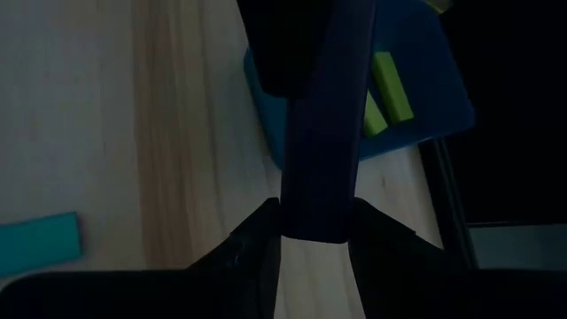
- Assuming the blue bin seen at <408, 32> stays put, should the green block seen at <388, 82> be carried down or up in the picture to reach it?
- Up
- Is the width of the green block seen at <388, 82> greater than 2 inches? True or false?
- False
